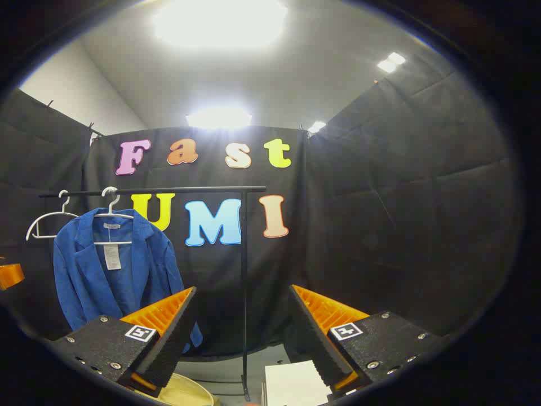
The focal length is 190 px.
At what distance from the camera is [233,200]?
1.101 metres

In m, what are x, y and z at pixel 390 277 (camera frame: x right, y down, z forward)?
(0.497, 0.324, 0.550)

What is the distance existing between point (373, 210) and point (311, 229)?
0.454m

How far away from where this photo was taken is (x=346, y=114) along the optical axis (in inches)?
35.53

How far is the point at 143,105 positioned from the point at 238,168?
2.484m

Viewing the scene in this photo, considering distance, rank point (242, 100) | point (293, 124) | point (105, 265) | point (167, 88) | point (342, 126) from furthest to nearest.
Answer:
point (293, 124)
point (242, 100)
point (167, 88)
point (342, 126)
point (105, 265)

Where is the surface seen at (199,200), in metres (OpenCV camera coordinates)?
(-0.442, -0.020, 1.062)

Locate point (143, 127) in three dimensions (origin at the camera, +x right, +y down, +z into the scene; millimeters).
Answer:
(-2452, -1765, 2660)

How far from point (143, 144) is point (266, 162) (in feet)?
3.175

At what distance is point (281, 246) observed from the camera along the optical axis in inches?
43.05

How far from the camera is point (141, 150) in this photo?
105.8cm

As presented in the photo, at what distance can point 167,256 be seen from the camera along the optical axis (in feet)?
1.658

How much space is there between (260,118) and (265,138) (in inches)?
78.26

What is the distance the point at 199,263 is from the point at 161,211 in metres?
0.452

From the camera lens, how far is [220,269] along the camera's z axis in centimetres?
95.6

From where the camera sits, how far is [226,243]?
3.299ft

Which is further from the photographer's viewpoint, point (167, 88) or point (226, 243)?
point (167, 88)

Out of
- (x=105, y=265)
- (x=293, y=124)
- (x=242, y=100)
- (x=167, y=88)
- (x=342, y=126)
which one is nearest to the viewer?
(x=105, y=265)

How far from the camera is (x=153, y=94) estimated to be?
70.49 inches

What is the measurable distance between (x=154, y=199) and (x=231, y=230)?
1.863 feet

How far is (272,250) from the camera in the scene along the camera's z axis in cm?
107.0

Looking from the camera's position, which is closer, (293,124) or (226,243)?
(226,243)

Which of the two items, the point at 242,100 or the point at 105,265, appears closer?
the point at 105,265
